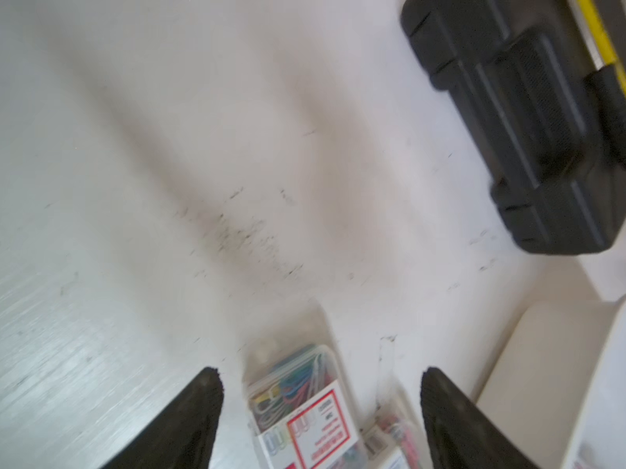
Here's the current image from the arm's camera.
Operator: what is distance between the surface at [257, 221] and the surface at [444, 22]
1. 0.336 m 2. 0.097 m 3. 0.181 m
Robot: 3
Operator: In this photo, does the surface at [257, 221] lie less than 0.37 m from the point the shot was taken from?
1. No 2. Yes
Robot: 2
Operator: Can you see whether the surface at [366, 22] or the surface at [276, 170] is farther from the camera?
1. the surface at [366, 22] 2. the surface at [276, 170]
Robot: 1
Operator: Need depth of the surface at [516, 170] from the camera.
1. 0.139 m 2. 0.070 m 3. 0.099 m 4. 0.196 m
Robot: 4
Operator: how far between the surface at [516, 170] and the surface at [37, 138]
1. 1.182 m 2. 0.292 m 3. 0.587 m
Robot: 2
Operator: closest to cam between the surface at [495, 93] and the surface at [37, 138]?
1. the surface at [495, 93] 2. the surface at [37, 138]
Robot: 2
